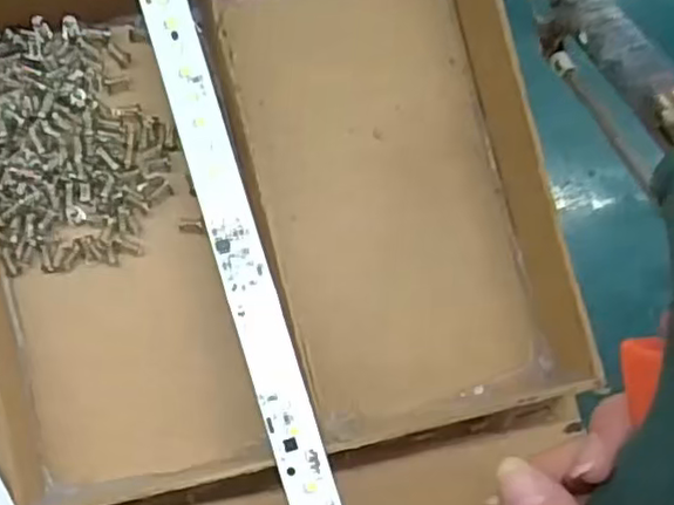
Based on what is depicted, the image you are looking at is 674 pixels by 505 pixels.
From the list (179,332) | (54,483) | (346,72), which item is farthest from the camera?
(346,72)

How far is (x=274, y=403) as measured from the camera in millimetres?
257

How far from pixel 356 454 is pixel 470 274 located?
0.293 feet

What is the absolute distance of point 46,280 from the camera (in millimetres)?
289

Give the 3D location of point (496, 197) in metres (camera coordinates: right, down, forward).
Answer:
(0.065, -0.021, 0.333)

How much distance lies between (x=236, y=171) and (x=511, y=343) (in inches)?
5.32

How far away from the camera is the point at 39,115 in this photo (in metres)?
0.300

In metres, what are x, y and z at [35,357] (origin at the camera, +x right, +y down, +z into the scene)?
(-0.121, 0.042, 0.281)

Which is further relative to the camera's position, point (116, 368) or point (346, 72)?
point (346, 72)

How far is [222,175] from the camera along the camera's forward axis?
27.8cm

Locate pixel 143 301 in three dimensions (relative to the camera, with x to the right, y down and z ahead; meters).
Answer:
(-0.080, 0.020, 0.299)

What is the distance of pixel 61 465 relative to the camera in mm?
272

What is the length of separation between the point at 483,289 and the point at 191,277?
4.79 inches

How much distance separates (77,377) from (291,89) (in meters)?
0.153

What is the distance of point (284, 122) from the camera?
326 millimetres

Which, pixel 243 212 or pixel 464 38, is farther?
pixel 464 38

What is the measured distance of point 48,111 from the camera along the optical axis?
0.987 ft

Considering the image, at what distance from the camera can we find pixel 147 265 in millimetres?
300

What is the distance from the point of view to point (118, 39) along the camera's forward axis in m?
0.317

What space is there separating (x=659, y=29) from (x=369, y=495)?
243 millimetres

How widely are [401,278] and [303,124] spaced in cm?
7.8

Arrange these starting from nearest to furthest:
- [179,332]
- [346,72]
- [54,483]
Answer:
[54,483] → [179,332] → [346,72]

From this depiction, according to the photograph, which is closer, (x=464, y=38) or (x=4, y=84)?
(x=4, y=84)
